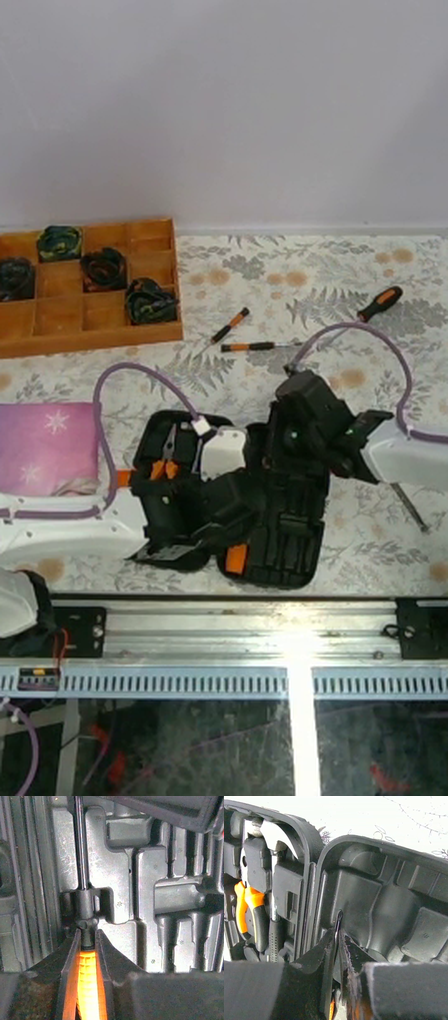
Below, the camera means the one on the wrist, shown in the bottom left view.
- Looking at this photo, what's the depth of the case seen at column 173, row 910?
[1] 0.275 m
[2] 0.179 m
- 2
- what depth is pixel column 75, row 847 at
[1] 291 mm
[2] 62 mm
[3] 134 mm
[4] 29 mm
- 3
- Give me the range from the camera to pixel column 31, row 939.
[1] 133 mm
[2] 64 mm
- 1
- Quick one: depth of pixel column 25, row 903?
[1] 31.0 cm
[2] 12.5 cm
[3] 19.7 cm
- 2
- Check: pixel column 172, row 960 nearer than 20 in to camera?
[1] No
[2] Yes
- 2
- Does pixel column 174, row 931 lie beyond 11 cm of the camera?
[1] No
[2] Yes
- 2
